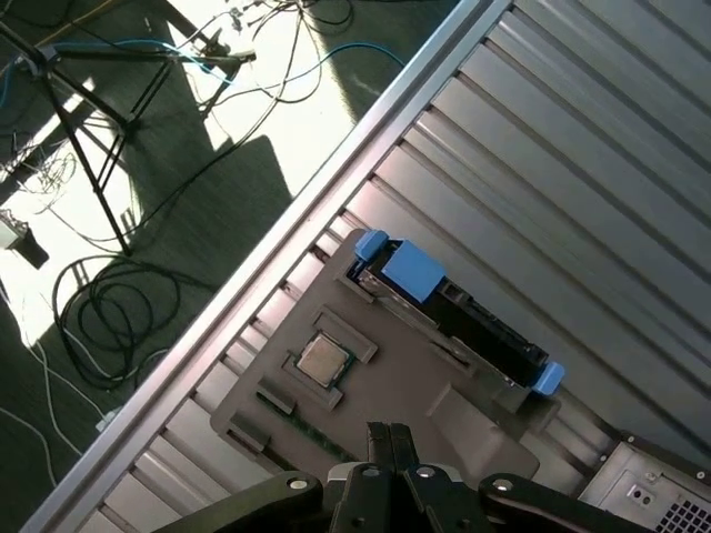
How far from the camera would you say pixel (x=531, y=378) is? Use a full sentence.
The estimated depth of pixel (x=531, y=378) from the camera is 22.0 cm.
How far from the camera would you say the disk at (x=467, y=317) is? Use a full sentence.
The estimated depth of the disk at (x=467, y=317) from the camera is 22.1 cm.
How far from the camera would you say pixel (x=420, y=203) is? Use a full sentence.
The estimated depth of pixel (x=420, y=203) from the camera is 38.0 cm.
How far from the camera would you say the grey holder plate at (x=378, y=383) is? Use a full sentence.
The estimated depth of the grey holder plate at (x=378, y=383) from the camera is 36.4 cm.
How far from the camera would you say pixel (x=631, y=499) is? Use a full sentence.
The estimated depth of pixel (x=631, y=499) from the camera is 33.5 cm.
How far from the camera would you say the ribbed metal table at (x=578, y=167) is? Use a full sentence.
The estimated depth of the ribbed metal table at (x=578, y=167) from the camera is 38.5 cm.
Report the depth value at pixel (x=411, y=463). Use a full sentence.
The camera is separated from pixel (x=411, y=463) by 12.3 cm.
